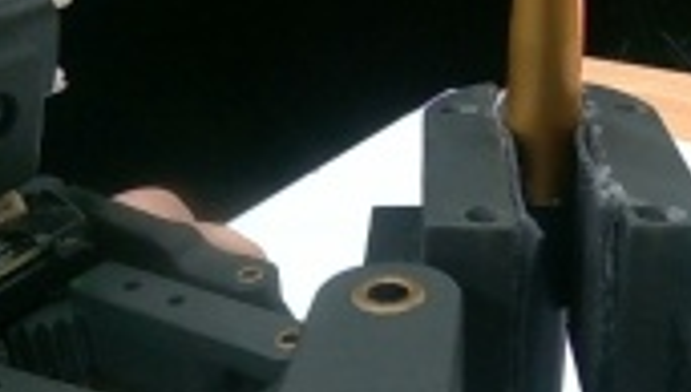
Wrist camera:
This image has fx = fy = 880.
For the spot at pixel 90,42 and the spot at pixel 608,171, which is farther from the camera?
The spot at pixel 90,42.

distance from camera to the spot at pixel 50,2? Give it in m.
0.156 metres.

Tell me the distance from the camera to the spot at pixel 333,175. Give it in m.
0.595 metres.

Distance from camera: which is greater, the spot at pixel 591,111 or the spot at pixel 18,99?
The spot at pixel 18,99.

